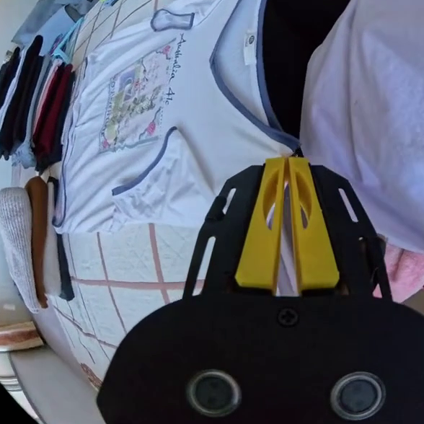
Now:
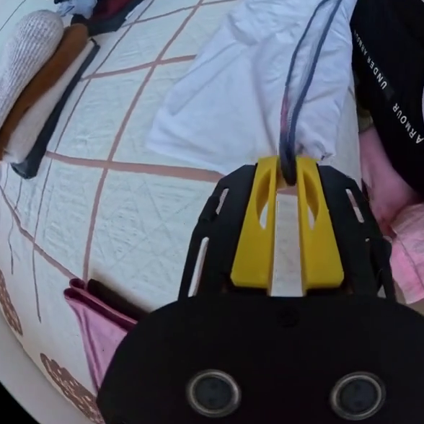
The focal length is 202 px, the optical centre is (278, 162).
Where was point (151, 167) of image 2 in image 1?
[128, 284]
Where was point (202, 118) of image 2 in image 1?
[135, 246]
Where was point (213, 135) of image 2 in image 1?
[145, 257]
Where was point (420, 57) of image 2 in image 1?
[297, 71]
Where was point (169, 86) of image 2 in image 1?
[109, 222]
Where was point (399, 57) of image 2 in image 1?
[274, 82]
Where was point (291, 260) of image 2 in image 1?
hidden
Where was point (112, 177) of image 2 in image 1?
[115, 292]
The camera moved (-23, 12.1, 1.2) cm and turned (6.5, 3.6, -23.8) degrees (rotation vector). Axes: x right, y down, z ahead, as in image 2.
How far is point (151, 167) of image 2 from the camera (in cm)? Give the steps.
Same point in image 1: (128, 284)
Lens distortion: too large to triangulate
Depth ≈ 23.8 cm
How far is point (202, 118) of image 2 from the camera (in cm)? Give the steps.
Same point in image 1: (135, 246)
Lens distortion: too large to triangulate
Depth ≈ 25.9 cm
